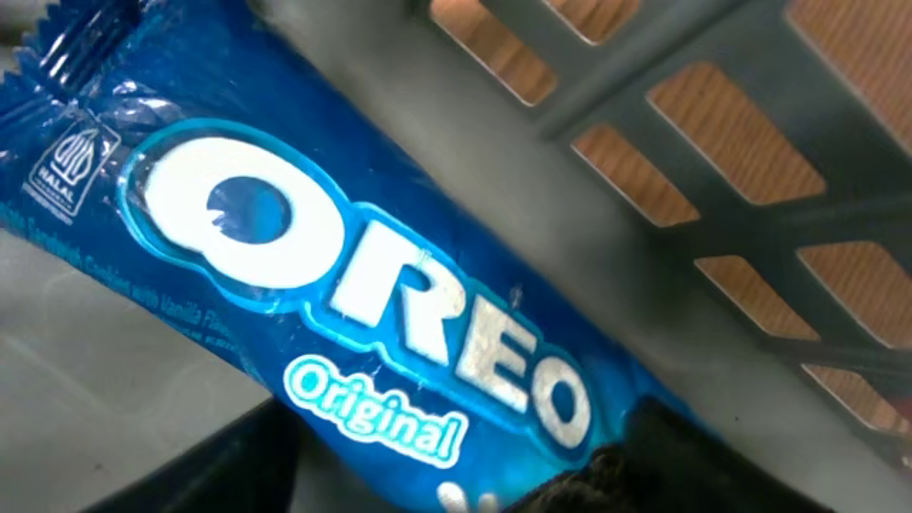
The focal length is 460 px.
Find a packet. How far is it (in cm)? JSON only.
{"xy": [204, 178], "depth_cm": 7.0}
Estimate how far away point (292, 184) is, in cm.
7.4
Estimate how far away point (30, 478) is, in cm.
9.0
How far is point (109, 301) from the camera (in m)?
0.094
